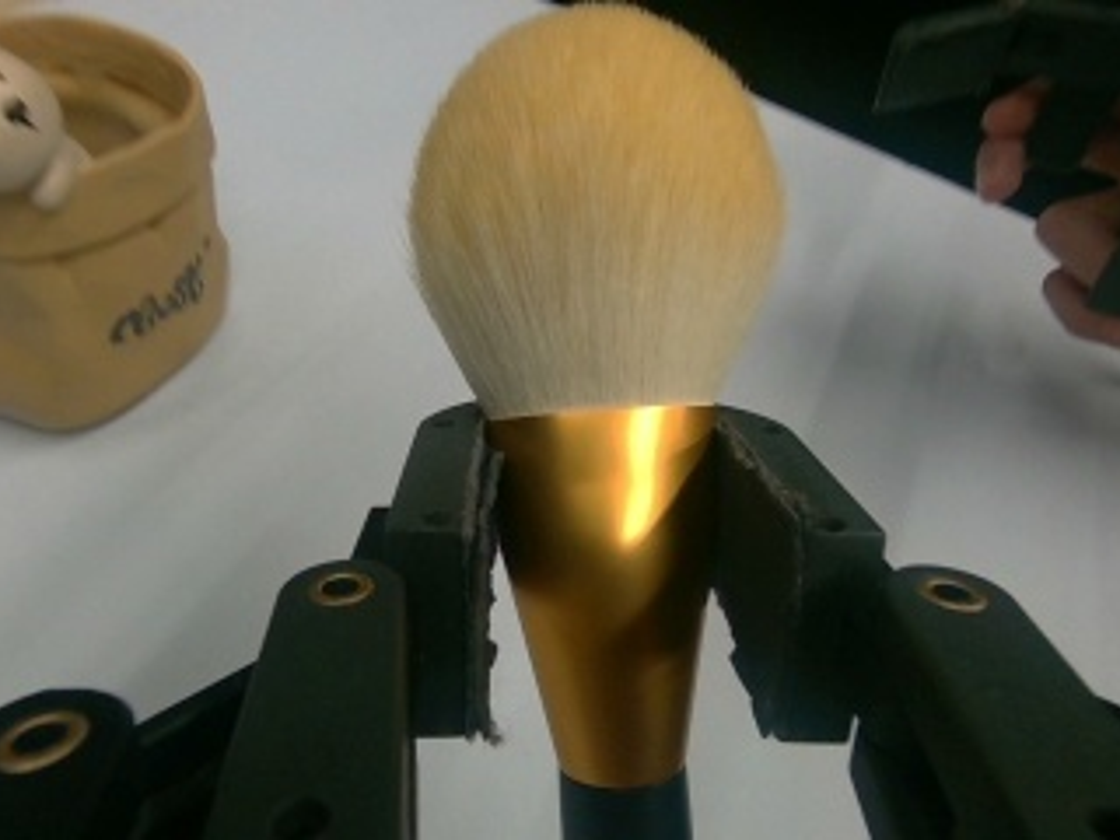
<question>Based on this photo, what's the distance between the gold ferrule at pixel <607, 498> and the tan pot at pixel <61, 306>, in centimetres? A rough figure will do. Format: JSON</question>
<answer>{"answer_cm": 16}</answer>
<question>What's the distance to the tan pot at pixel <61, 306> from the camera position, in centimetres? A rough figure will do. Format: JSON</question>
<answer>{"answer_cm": 18}</answer>
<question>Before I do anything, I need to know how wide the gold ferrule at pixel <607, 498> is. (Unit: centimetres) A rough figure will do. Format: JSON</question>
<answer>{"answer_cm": 2}</answer>
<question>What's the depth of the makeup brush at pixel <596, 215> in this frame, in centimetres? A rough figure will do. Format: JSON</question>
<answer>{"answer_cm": 7}</answer>
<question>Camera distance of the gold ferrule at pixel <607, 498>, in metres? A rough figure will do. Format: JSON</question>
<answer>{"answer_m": 0.08}</answer>
